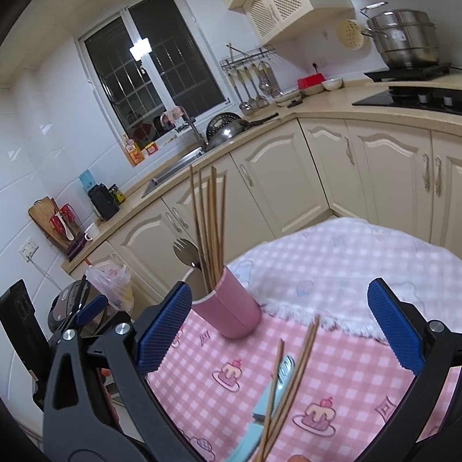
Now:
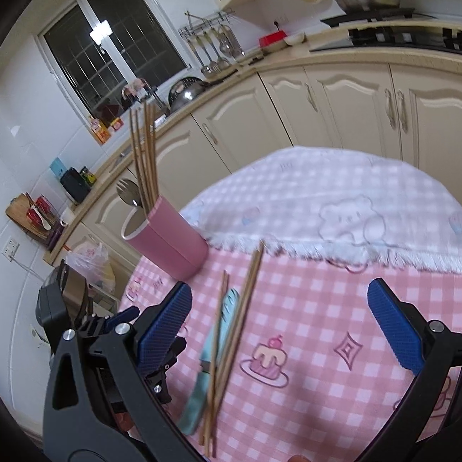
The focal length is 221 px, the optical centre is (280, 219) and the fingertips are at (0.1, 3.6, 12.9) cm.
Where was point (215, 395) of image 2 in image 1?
[267, 442]
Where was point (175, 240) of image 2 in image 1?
[236, 307]
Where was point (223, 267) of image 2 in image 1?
[278, 334]
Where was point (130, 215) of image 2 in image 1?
[187, 274]
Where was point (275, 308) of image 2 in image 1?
[327, 375]
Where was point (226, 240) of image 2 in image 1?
[281, 309]
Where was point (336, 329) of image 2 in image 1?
[378, 393]
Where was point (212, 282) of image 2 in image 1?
[266, 346]
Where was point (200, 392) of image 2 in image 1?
[252, 439]
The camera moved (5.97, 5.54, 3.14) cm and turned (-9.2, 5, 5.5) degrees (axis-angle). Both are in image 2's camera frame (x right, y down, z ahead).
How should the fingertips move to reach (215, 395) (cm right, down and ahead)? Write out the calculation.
In image 1: (267, 442)
Lens distortion: too large to triangulate
Estimated depth ≈ 16.6 cm
Right of the camera ≈ -6.7 cm
Down from the camera ≈ 18.1 cm
Offset = (right, down, depth) - fingertips = (-6.7, 18.1, 16.6) - (0.1, 3.6, 12.9) = (-6.8, 14.5, 3.7) cm
Between the fingers? no
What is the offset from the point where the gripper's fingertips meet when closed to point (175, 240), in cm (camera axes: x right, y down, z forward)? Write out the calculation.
In image 1: (236, 307)
Lens distortion: too large to triangulate
Estimated depth ≈ 26.2 cm
Right of the camera ≈ -13.5 cm
Down from the camera ≈ 2.7 cm
Offset = (right, down, depth) - fingertips = (-13.5, 2.7, 26.2) - (0.1, 3.6, 12.9) = (-13.6, -0.9, 13.3) cm
Between the fingers? no
